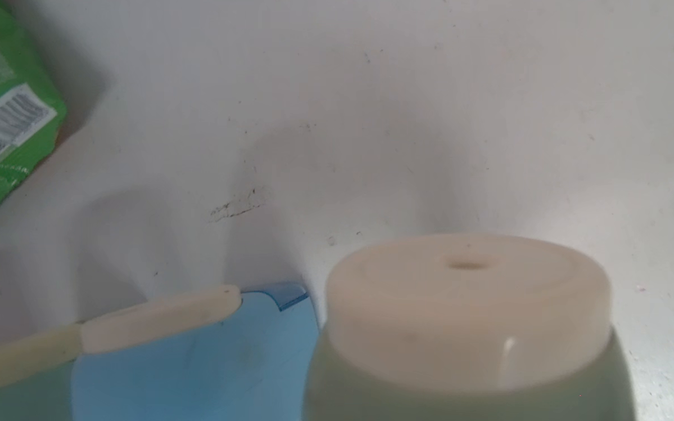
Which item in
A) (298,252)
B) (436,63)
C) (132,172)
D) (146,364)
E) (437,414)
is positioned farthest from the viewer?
(132,172)

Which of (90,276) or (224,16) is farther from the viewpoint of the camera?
(90,276)

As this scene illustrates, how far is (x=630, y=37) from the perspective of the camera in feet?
0.491

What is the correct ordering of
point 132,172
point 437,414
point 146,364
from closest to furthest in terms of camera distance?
point 437,414 < point 146,364 < point 132,172

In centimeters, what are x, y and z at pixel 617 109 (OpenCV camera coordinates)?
(13.5, -4.6, 15.4)

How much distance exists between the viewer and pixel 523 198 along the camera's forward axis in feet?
0.571

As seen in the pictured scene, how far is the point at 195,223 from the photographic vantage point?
245mm

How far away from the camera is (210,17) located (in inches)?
9.33

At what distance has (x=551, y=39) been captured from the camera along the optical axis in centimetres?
16.5

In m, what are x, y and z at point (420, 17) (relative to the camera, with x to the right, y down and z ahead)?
(0.044, -0.095, 0.191)

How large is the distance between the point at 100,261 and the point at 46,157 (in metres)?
0.066

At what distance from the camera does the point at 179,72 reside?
0.804 feet

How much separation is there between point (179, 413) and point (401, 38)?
0.175 m

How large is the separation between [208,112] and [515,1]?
0.178 meters

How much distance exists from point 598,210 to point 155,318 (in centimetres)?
19.1

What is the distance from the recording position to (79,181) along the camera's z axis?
0.889 feet

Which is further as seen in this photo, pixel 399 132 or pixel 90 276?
pixel 90 276

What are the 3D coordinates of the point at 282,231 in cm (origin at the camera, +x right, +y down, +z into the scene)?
(-2.7, 1.1, 22.6)

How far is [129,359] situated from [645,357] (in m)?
0.213

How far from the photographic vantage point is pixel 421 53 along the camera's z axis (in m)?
0.191

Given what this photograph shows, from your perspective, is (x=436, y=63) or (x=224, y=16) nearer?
(x=436, y=63)

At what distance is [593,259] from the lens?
0.527 ft

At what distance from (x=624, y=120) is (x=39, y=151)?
31.3 centimetres
